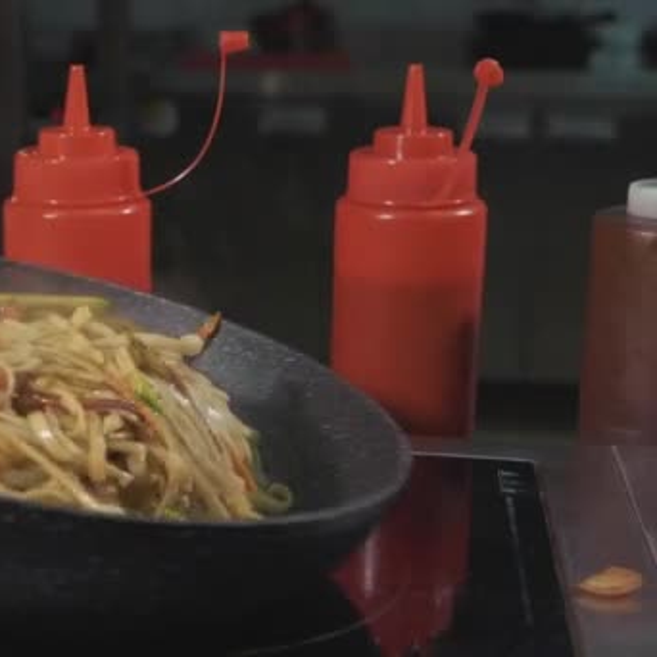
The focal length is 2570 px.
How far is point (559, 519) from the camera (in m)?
1.097
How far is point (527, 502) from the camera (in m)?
1.123
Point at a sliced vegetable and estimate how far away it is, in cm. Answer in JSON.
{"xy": [43, 300], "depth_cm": 114.1}
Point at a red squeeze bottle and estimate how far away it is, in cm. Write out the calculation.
Location: (412, 267)
Endpoints: (408, 429), (419, 68)
Apparent size = √((419 − 408)² + (429 − 68)²) = 361 px
True size ≈ 16.9 cm
Depth = focal length × true size ÷ apparent size = 2570 × 16.9 ÷ 361 = 120.3 cm
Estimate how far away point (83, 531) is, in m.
0.900
